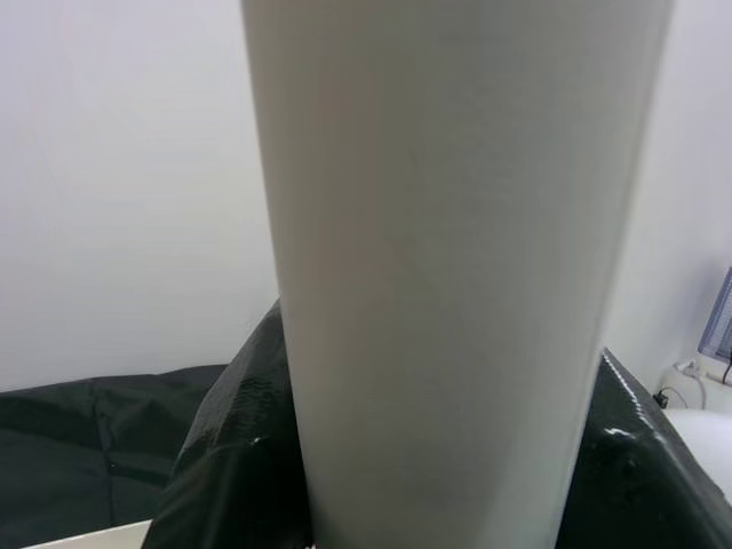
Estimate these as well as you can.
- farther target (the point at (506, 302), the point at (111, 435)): the point at (111, 435)
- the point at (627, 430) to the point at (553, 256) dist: 2.7 cm
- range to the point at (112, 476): 39.6 cm
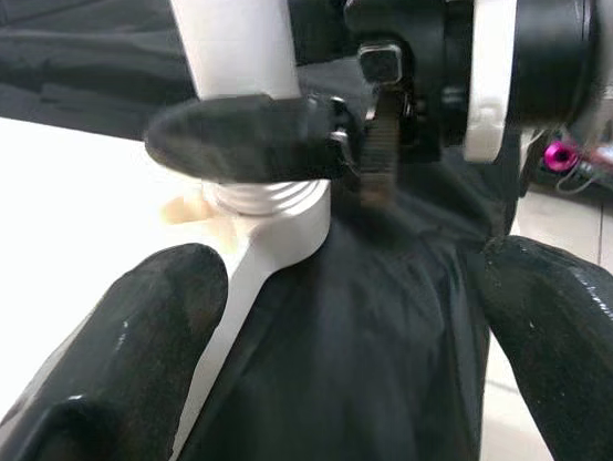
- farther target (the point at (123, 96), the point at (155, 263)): the point at (123, 96)
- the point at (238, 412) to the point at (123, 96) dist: 21.1 cm
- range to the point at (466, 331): 16.7 cm
